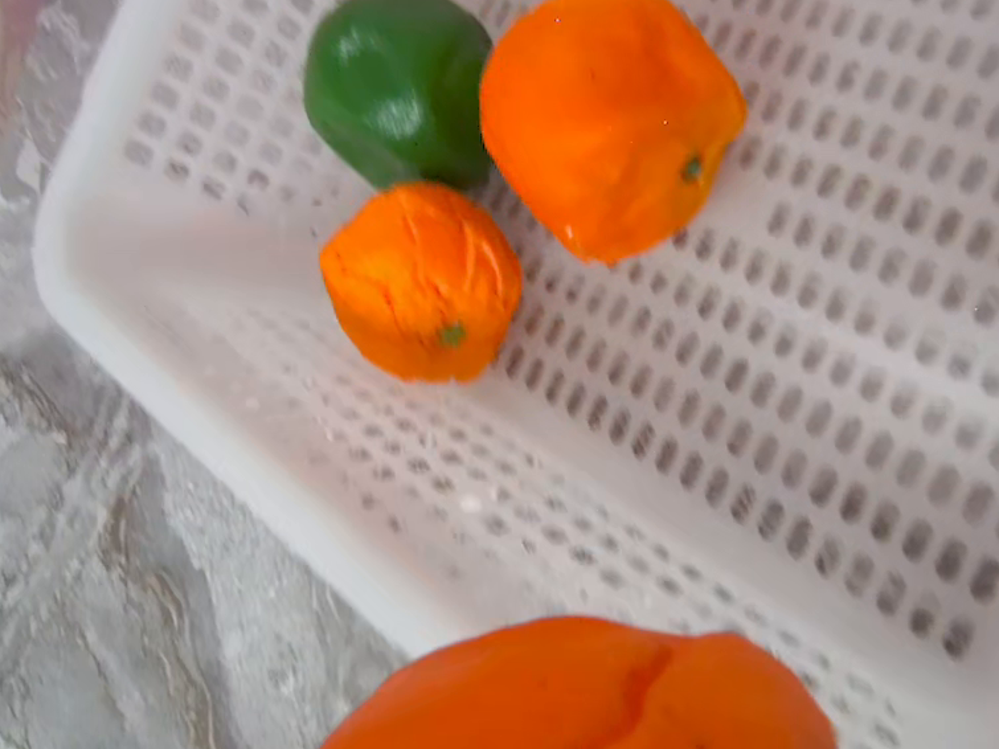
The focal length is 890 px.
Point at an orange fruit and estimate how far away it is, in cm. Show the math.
Pixel: (418, 262)
Opposite edges: (356, 215), (495, 355)
Size in the image = √((495 - 356)² + (355 - 215)²) = 197 px
True size ≈ 6.3 cm
Depth = focal length × true size / size in the image = 890 × 6.3 / 197 = 28.5 cm
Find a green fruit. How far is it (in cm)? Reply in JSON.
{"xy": [400, 48], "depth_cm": 29.1}
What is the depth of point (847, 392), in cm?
26.5
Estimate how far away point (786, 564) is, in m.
0.26
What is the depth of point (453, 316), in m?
0.29
